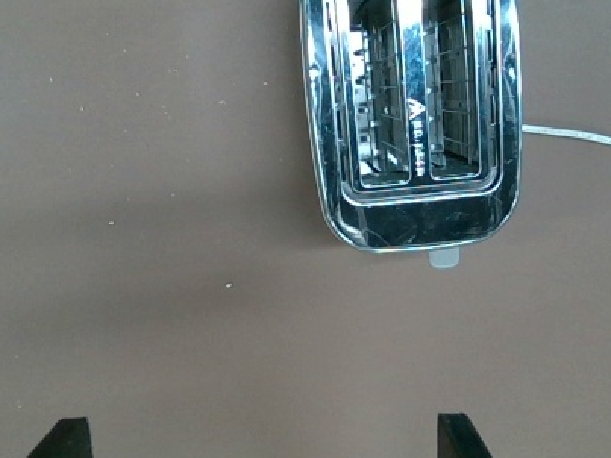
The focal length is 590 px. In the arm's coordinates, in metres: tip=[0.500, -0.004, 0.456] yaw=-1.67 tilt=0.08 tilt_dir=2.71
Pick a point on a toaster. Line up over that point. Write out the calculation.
Toaster: at (413, 73)
Where the gripper would land: (299, 186)
Offset right in the picture ≈ 0.086 m
Offset up in the picture ≈ 0.106 m
Picture right, in the arm's axes = (cos(yaw), sin(yaw)) = (cos(-1.67), sin(-1.67)) = (-0.099, -0.995)
Picture up, in the arm's axes = (-sin(yaw), cos(yaw)) = (0.995, -0.099)
Move = offset right · picture right + offset up · picture up = 0.086 · (-0.099, -0.995) + 0.106 · (0.995, -0.099) = (0.097, -0.096) m
Target = tip + move = (0.500, -0.004) + (0.097, -0.096) = (0.597, -0.100) m
Distance to move = √(0.097² + (-0.096)²) = 0.136 m
Lined up already (within 0.02 m)? 0.136 ≥ 0.02, so no
